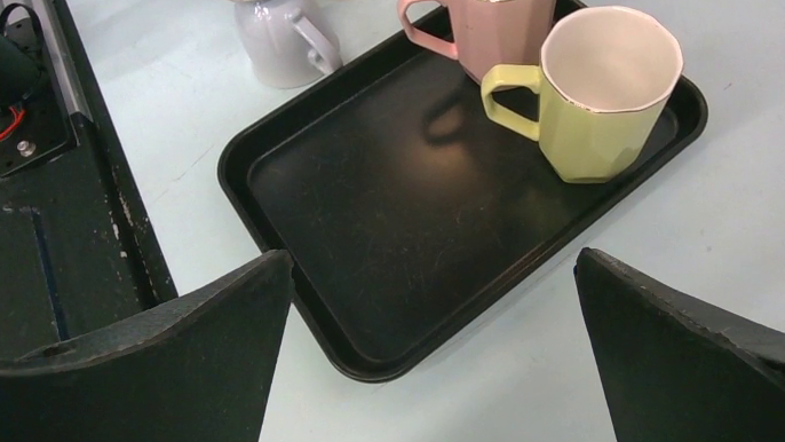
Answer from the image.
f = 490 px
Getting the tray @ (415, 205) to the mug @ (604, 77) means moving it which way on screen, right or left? right
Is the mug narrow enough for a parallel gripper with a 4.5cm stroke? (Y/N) N
